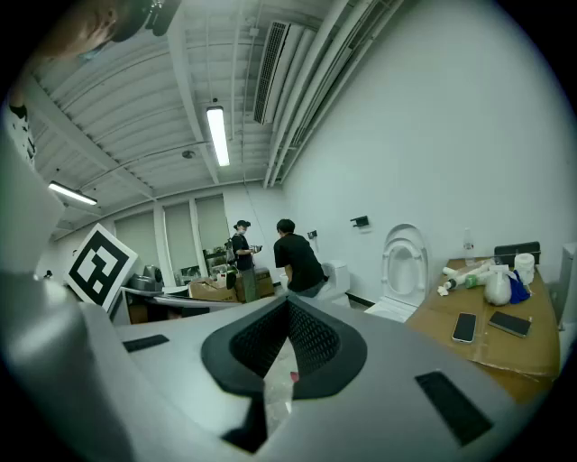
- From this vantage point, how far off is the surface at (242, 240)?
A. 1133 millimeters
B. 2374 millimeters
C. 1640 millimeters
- B.
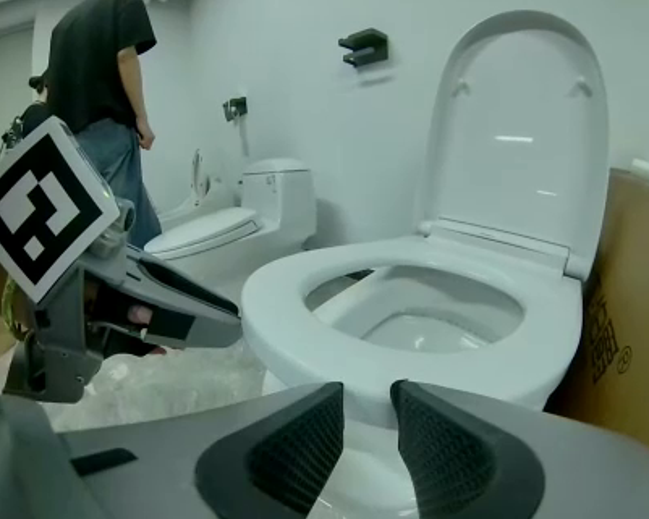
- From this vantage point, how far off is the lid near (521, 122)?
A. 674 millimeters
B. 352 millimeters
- B.
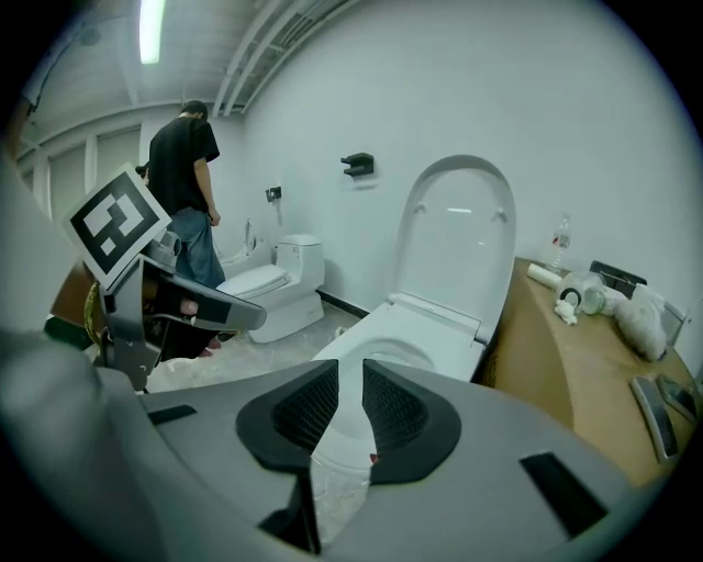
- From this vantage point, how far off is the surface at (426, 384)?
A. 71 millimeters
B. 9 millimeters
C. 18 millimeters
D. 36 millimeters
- A.
